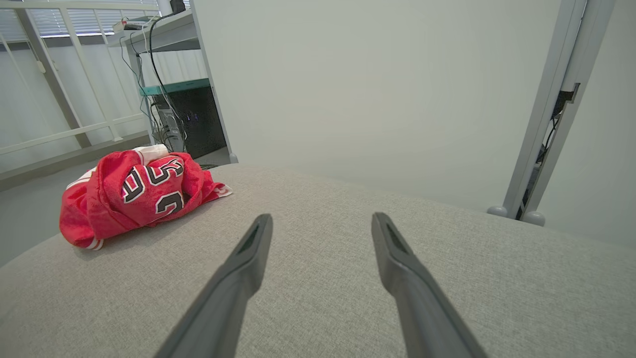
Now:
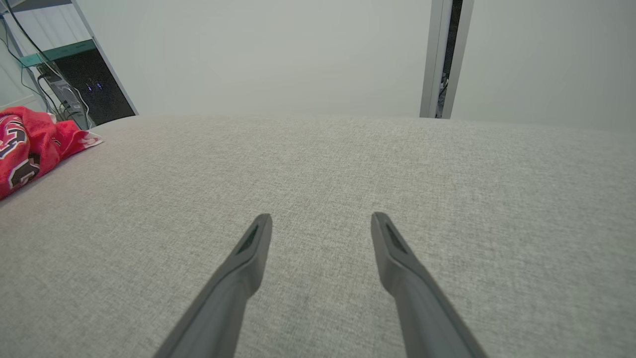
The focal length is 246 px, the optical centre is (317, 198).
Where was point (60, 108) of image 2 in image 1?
[161, 130]
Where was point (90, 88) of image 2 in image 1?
[189, 118]
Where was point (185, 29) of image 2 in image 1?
[292, 94]
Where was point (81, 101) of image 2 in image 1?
[181, 129]
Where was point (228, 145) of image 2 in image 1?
[350, 225]
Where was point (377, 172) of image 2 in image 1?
[507, 292]
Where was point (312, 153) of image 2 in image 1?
[435, 254]
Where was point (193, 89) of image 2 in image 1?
[285, 140]
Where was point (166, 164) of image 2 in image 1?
[301, 235]
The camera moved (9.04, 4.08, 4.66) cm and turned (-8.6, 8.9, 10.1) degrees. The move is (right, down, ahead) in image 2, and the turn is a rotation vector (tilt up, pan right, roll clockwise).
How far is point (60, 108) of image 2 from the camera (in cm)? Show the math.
Same point in image 1: (161, 130)
Lens distortion: too large to triangulate
Depth ~ 128.8 cm
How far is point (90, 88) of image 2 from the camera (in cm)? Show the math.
Same point in image 1: (189, 118)
Lens distortion: too large to triangulate
Depth ~ 127.0 cm
